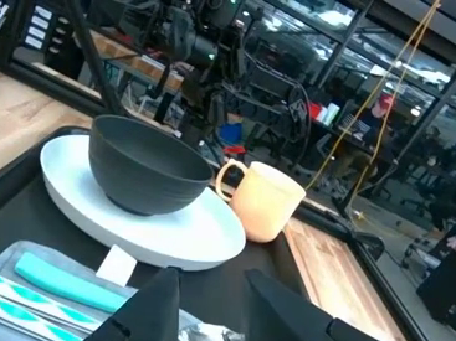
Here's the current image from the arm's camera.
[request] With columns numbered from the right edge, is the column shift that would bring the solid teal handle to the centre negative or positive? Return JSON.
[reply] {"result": "negative"}
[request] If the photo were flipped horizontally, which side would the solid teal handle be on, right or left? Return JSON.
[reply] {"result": "right"}
